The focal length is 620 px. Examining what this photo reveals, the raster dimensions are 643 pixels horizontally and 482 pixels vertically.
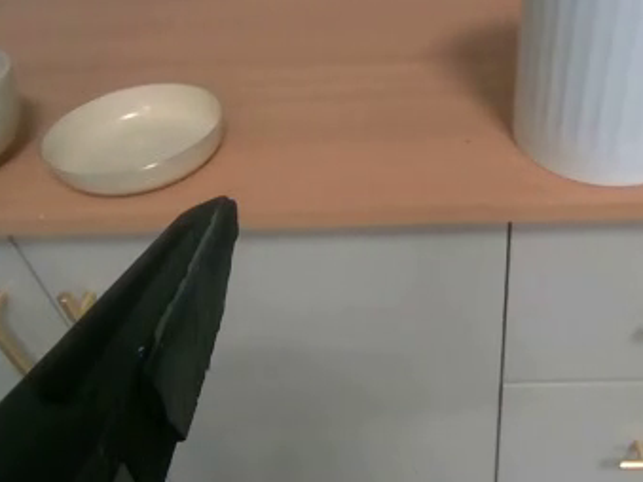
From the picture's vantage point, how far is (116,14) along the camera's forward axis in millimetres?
765

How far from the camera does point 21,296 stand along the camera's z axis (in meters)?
0.555

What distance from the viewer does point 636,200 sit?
394 millimetres

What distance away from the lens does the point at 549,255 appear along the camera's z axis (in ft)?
1.476

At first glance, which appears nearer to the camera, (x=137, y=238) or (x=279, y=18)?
(x=137, y=238)

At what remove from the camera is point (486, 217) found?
1.364 ft

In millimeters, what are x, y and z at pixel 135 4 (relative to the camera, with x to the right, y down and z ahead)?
(-217, -283, 783)

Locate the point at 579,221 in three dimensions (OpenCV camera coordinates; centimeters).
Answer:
(17.8, -1.4, 40.6)

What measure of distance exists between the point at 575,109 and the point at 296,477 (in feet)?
1.840

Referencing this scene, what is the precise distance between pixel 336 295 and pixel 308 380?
0.132 metres

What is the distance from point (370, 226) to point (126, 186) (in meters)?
0.172

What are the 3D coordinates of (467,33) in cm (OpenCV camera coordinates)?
(15.1, -21.5, 62.2)

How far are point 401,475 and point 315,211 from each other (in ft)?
1.420

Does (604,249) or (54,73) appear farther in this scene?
(54,73)

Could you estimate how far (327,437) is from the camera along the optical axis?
67.8 centimetres

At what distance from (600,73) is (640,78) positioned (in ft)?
0.080

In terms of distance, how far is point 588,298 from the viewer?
18.92 inches

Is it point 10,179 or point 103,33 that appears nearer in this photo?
point 10,179

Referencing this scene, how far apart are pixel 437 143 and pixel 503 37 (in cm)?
20.9

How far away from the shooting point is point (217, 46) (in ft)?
2.168

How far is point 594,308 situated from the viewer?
0.487 meters
